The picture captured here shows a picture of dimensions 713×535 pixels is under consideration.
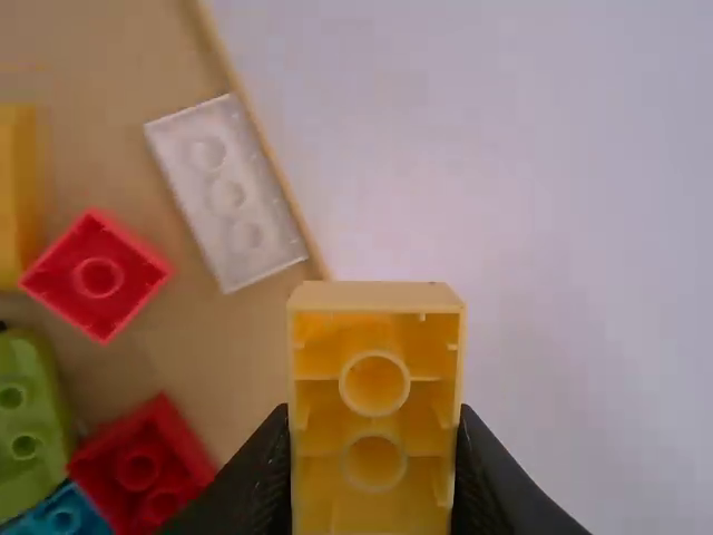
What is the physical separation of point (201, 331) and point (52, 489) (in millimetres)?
68

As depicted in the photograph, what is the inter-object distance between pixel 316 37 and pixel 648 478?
0.28 meters

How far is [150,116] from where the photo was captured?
0.16 metres

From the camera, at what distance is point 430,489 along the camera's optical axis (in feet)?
0.28

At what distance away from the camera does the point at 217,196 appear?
0.509 feet

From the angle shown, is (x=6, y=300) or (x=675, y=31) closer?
(x=6, y=300)

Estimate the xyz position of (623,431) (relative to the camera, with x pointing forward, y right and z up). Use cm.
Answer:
(23.1, 13.8, -8.6)

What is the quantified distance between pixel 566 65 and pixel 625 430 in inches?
7.49

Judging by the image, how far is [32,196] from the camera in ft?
0.47

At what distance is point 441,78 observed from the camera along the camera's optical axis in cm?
18.7

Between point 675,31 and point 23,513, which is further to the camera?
point 675,31

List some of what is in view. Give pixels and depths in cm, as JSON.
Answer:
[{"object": "yellow block", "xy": [374, 428], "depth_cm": 8.2}, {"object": "red brick", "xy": [97, 276], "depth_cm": 13.9}, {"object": "white brick", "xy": [225, 192], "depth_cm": 15.6}]

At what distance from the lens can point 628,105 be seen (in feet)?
0.70

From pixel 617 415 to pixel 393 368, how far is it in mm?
204

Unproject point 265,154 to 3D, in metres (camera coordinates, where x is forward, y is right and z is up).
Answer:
(0.159, -0.037, 0.043)

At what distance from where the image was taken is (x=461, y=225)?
7.69 inches

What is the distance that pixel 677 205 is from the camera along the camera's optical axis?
22.6 centimetres

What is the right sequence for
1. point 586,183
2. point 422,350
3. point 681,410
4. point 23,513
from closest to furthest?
point 422,350
point 23,513
point 586,183
point 681,410
